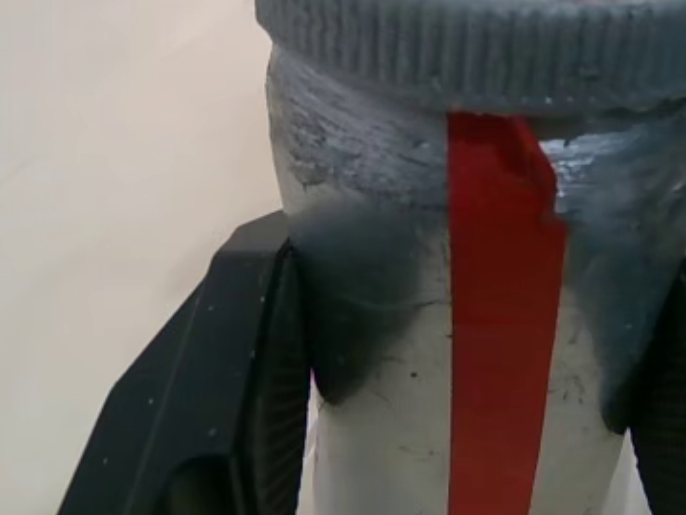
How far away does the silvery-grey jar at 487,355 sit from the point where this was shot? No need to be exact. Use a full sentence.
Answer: From where the picture was taken, the silvery-grey jar at 487,355 is about 7 centimeters away.
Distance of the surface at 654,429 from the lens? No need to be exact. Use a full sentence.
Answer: In this image, the depth of the surface at 654,429 is roughly 8 centimeters.
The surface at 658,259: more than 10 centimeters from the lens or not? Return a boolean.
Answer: false
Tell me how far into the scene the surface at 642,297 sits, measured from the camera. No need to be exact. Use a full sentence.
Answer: In this image, the depth of the surface at 642,297 is roughly 7 centimeters.
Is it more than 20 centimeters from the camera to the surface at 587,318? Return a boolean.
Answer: false
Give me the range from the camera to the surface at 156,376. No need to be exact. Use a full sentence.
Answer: The depth at the surface at 156,376 is 7 centimeters.
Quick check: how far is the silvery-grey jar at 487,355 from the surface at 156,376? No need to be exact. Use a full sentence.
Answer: The actual distance between the silvery-grey jar at 487,355 and the surface at 156,376 is close to 3 centimeters.
